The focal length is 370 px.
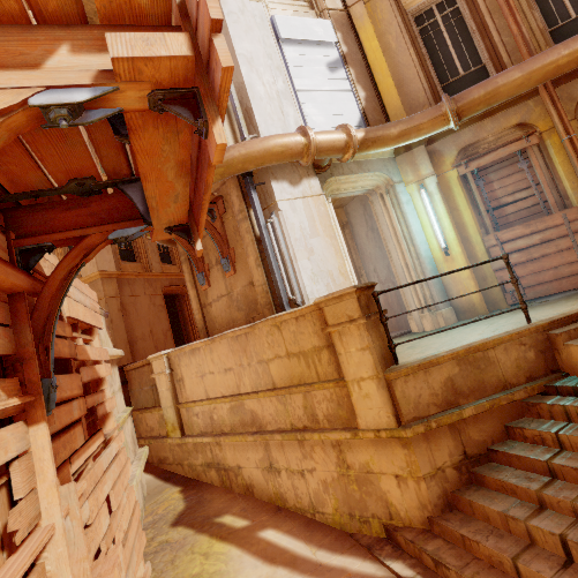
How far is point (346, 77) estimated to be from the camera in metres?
8.15

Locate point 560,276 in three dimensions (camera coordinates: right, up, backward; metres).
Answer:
(5.26, 0.27, -7.07)

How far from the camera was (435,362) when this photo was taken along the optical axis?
15.8ft

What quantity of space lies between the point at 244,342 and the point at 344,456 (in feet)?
8.05

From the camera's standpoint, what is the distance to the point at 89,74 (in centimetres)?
139

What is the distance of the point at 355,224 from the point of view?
9825 millimetres

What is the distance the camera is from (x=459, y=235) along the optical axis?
7.86 meters

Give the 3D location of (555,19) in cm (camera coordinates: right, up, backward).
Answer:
(561, 569, -719)

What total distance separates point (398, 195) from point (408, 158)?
888 mm

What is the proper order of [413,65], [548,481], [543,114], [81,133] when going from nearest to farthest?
[81,133]
[548,481]
[543,114]
[413,65]

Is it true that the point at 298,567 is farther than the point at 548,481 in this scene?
Yes

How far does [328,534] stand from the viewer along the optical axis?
5.66 metres

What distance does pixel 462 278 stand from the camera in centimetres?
769

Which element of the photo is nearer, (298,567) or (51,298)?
(51,298)

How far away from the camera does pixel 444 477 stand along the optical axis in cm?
471

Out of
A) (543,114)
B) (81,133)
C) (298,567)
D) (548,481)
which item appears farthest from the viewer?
(543,114)

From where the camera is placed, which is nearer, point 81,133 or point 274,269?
point 81,133

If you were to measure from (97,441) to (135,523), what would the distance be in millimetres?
1769

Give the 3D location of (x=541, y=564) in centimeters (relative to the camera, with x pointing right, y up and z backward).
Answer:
(227, -245, -351)

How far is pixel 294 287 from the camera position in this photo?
256 inches

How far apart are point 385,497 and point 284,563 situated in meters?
1.64

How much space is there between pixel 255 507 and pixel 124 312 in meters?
9.42

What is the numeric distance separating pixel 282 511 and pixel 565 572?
13.4ft
